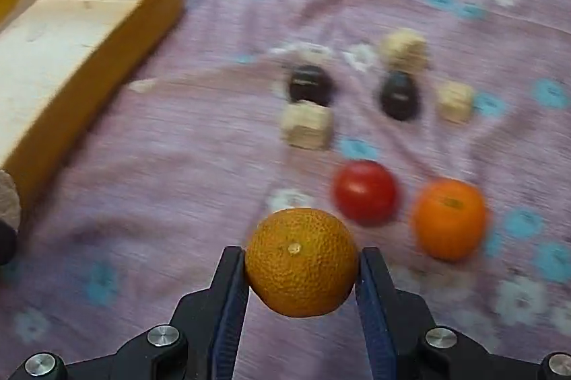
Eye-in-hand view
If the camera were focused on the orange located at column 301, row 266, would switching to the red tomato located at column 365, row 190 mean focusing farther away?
Yes.
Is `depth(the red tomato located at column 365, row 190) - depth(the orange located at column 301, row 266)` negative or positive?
Positive.
